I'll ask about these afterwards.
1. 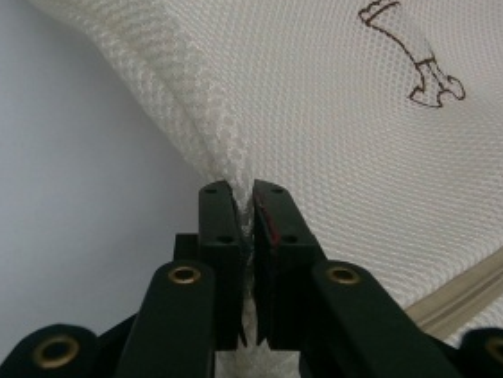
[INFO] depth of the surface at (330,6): 227 millimetres
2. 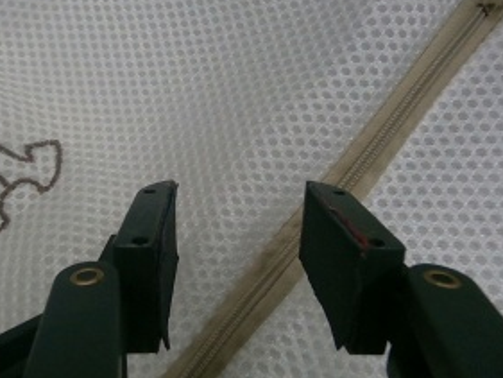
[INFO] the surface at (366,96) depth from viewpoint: 134 millimetres
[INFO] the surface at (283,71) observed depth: 146 millimetres
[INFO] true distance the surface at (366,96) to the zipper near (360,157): 20 millimetres
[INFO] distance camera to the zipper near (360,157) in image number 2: 132 millimetres
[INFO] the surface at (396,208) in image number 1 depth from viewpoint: 195 millimetres
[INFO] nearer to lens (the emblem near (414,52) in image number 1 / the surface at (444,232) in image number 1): the surface at (444,232) in image number 1
